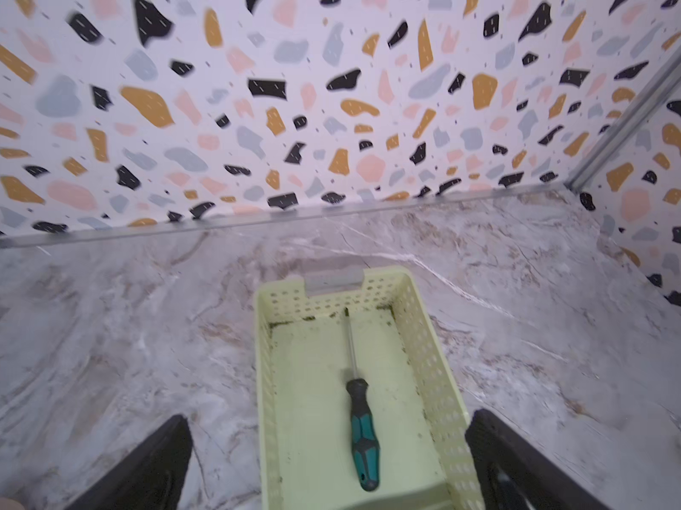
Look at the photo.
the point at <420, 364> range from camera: 37 centimeters
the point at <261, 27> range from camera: 34 centimeters
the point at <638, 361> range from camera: 44 centimeters
